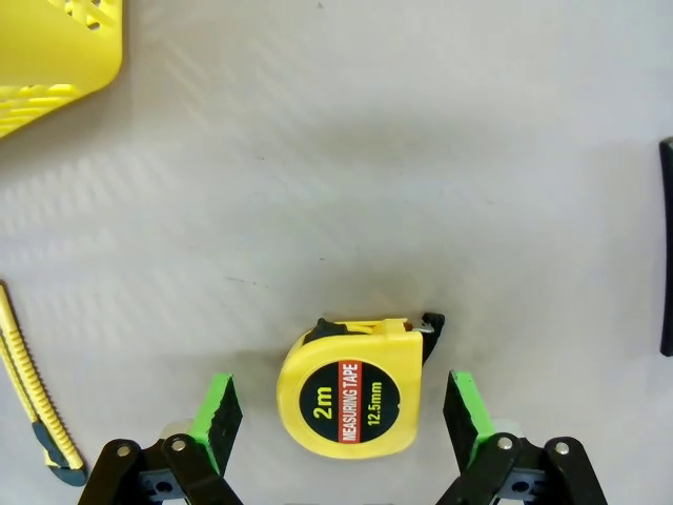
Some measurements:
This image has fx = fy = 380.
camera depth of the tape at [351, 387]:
14.2cm
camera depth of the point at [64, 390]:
17.2cm
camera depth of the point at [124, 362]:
16.6cm
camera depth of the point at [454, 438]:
11.6cm
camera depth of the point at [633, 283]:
15.5cm
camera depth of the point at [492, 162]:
14.3cm
